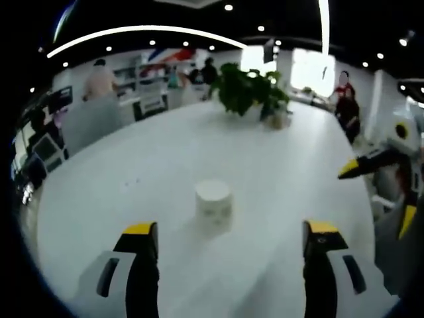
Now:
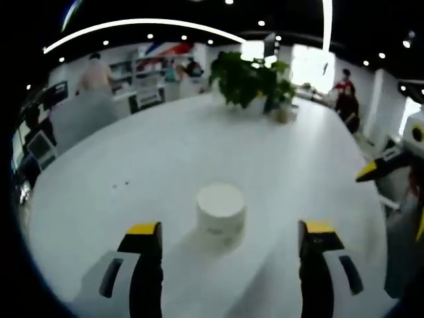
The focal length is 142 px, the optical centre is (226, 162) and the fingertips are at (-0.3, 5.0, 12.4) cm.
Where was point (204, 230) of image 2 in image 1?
[202, 218]
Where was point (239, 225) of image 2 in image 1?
[229, 211]
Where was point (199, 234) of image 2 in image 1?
[198, 223]
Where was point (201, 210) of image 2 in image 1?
[199, 197]
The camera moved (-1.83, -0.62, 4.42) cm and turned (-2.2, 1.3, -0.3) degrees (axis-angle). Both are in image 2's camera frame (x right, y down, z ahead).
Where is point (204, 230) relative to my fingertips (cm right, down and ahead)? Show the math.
In image 1: (202, 218)
Lens distortion: too large to triangulate
Depth ≈ 14.2 cm
Right of the camera ≈ -2.4 cm
Down from the camera ≈ 7.5 cm
From the fingertips = (right, down, depth) − fingertips = (-2.4, 7.5, 14.2) − (-0.3, 5.0, 12.4) = (-2.1, 2.5, 1.8) cm
If I closed now, would that point be between the fingertips? no
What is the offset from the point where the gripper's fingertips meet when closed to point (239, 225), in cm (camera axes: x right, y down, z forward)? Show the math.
In image 1: (229, 211)
Lens distortion: too large to triangulate
Depth ≈ 14.3 cm
Right of the camera ≈ 1.4 cm
Down from the camera ≈ 6.8 cm
From the fingertips = (right, down, depth) − fingertips = (1.4, 6.8, 14.3) − (-0.3, 5.0, 12.4) = (1.7, 1.8, 1.9) cm
If I closed now, would that point be between the fingertips? no
